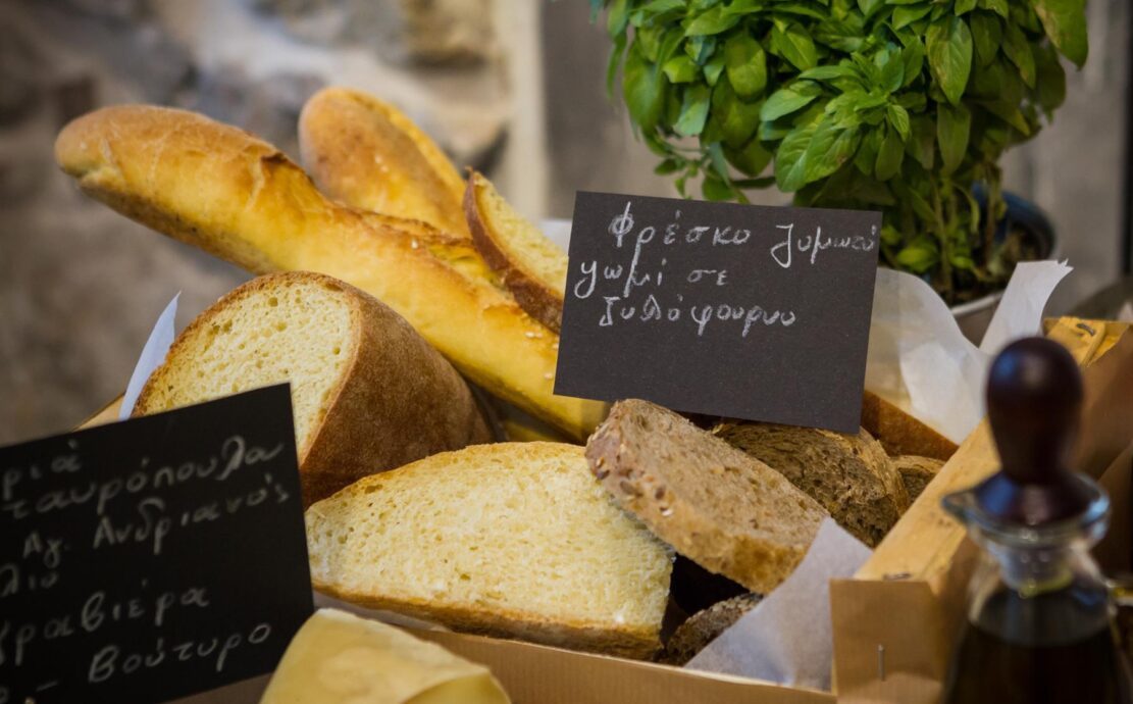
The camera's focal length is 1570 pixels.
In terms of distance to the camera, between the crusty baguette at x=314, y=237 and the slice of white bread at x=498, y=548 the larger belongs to the crusty baguette.
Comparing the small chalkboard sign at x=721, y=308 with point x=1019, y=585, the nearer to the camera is point x=1019, y=585.
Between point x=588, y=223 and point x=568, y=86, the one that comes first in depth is point x=588, y=223.
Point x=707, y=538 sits 57.0 cm from the camera.
